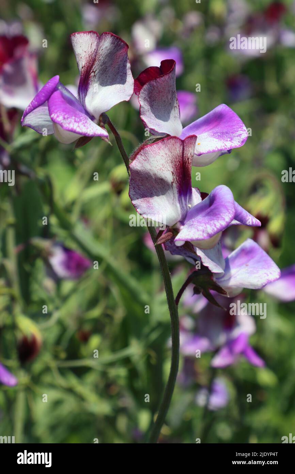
Query: how far away is pixel (223,219) from the purple and white sweet pea at (179,195)
Answer in inches. Just the number.
Result: 0.8
Query: Please determine how far apart the hairy flower stem at (171,308) and pixel (153,114) are. Answer in inches. Just the number.
Result: 2.2
Query: In this photo, does the purple and white sweet pea at (179,195) lie less than 20 inches from the point the shot was taken from?
Result: Yep
Query: Please verify whether the lens is less than 5 inches from pixel (44,119).
Result: Nope
Query: Where along the depth axis is the hairy flower stem at (171,308), counting from the camera in inches? Just the number.
Result: 9.4
Query: Can you measure pixel (91,91) to pixel (44,119) in inches? Just the number.
Result: 0.6
Query: Pixel (223,219) is how far from the camera in inches? Just the number.
Result: 8.7
